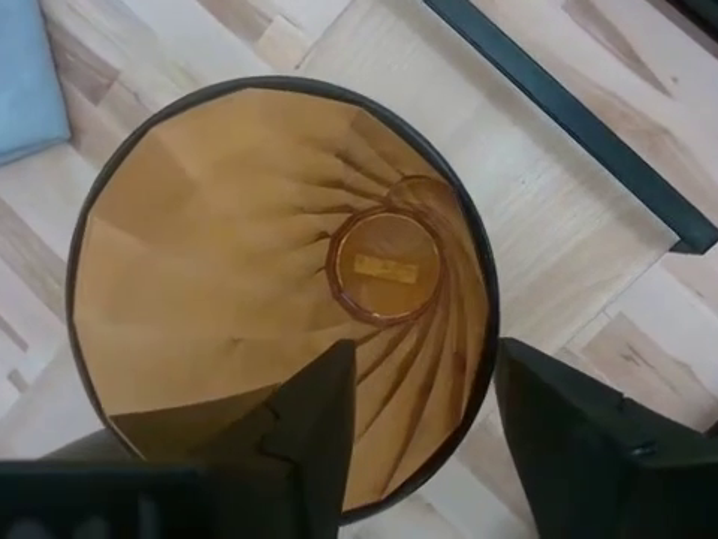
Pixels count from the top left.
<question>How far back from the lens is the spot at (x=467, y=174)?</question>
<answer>24 centimeters</answer>
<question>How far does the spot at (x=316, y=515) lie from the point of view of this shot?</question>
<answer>7 centimeters</answer>
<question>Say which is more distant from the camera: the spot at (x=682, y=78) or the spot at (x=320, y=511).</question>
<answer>The spot at (x=682, y=78)</answer>
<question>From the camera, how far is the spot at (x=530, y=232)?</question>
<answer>24 centimeters</answer>
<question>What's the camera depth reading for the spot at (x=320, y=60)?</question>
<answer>25 centimeters</answer>
